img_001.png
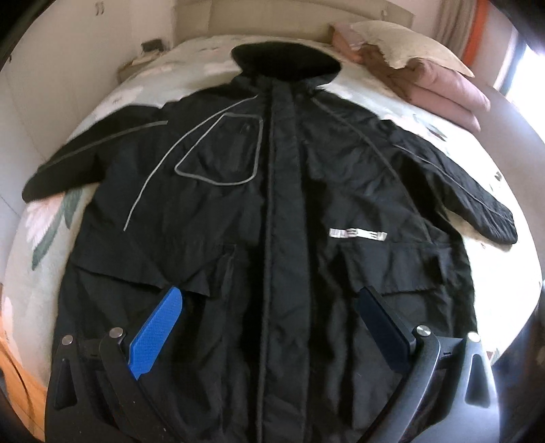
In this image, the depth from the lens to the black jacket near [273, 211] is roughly two hundred twenty-eight millimetres.
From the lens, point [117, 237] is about one hundred ninety-one millimetres away.
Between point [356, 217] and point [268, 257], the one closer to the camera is point [268, 257].
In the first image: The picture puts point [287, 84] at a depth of three hundred ninety-six millimetres.
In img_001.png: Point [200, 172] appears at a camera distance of two hundred fifty millimetres.
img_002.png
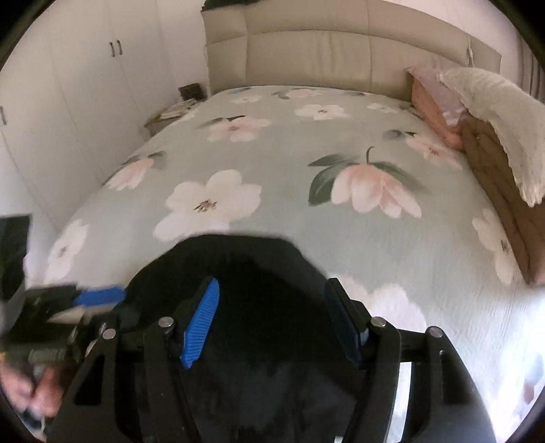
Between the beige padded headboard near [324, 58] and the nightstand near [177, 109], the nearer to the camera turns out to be the beige padded headboard.
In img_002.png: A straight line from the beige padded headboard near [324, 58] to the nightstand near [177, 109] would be nine hundred eighty-five millimetres long.
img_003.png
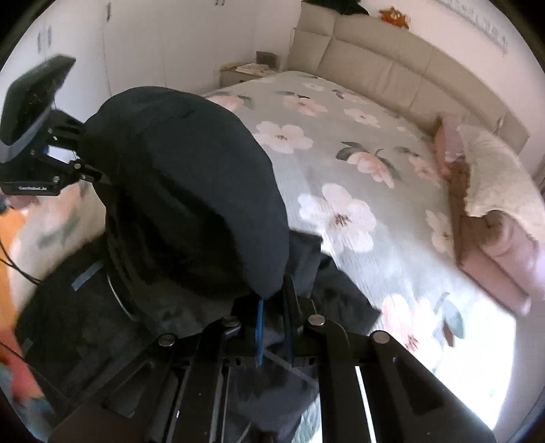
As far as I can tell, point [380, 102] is one thousand forty-six millimetres from the camera.
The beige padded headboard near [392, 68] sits eight hundred seventy-two millimetres from the camera.
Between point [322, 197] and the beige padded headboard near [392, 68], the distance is one thousand one hundred ninety-five millimetres.
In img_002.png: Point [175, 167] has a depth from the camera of four hundred sixty-one millimetres.
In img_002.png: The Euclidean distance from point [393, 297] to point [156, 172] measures five hundred fifty-one millimetres.
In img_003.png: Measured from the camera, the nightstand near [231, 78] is one thousand three hundred fifty-two millimetres away.
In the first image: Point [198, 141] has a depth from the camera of two hundred eighty-four millimetres.
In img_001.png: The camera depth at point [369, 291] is ninety-four millimetres.
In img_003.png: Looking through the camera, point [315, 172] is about five hundred forty-five millimetres away.
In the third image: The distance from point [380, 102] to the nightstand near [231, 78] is one thousand one hundred forty-two millimetres.
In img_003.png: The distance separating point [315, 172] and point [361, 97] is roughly nine hundred eighty-four millimetres.
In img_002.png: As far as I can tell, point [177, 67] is one thousand one hundred eighty-seven millimetres from the camera.
